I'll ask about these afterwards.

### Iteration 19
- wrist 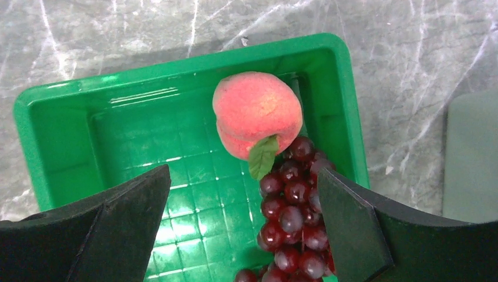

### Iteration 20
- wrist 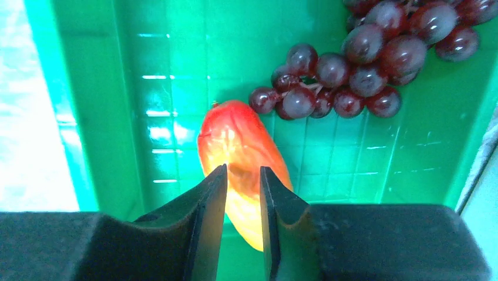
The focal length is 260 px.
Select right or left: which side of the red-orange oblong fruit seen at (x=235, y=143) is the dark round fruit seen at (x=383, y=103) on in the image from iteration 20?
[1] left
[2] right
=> 2
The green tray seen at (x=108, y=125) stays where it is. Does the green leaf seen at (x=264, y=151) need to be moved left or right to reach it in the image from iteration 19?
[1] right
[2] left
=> 2
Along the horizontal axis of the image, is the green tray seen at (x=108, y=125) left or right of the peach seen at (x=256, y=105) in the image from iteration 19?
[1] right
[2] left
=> 2
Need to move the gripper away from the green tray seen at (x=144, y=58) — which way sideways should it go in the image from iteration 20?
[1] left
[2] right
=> 2
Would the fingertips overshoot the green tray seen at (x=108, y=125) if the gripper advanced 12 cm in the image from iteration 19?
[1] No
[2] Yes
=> 2
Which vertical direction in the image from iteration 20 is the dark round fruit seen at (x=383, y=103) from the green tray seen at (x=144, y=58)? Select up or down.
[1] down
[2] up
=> 1
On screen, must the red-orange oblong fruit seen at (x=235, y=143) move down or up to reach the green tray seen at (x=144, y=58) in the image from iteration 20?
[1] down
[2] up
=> 2
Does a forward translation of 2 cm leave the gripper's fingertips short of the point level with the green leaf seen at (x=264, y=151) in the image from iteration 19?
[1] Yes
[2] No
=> 1
